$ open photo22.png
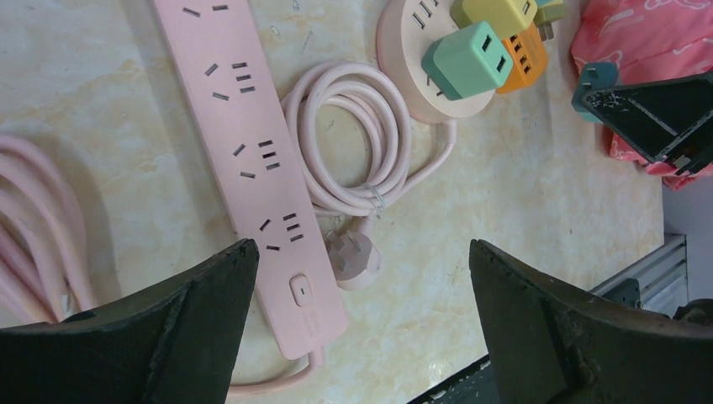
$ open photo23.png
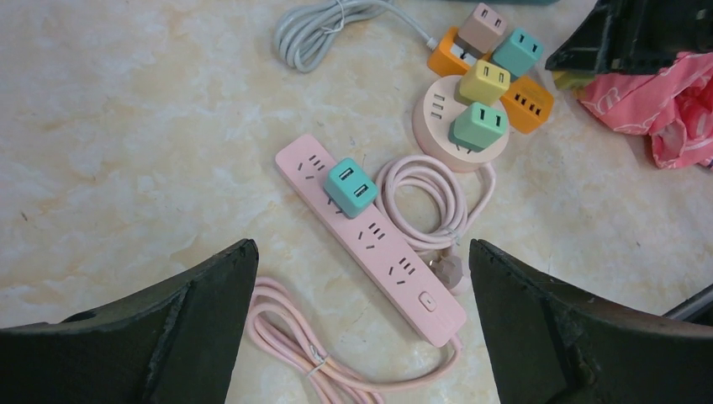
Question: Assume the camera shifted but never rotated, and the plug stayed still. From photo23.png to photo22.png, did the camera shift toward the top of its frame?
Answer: no

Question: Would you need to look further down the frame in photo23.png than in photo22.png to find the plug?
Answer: yes

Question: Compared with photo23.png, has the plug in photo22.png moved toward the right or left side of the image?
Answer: right

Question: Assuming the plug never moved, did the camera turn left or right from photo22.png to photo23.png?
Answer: right

